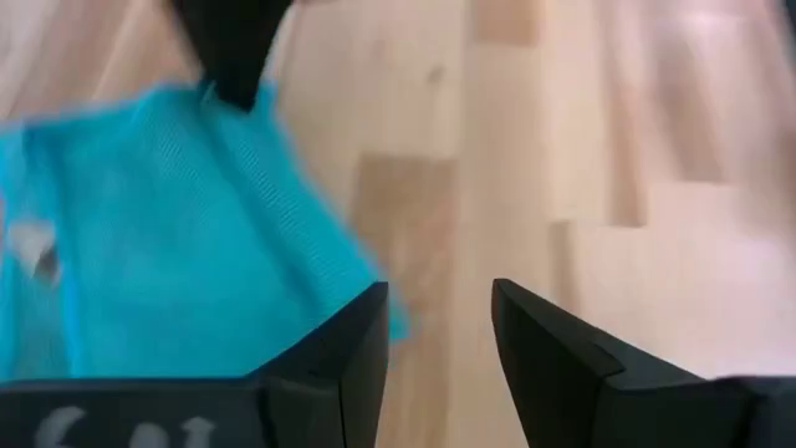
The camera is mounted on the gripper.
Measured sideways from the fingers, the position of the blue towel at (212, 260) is 3.5in left.
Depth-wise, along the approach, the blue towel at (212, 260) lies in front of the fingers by 2.3in.
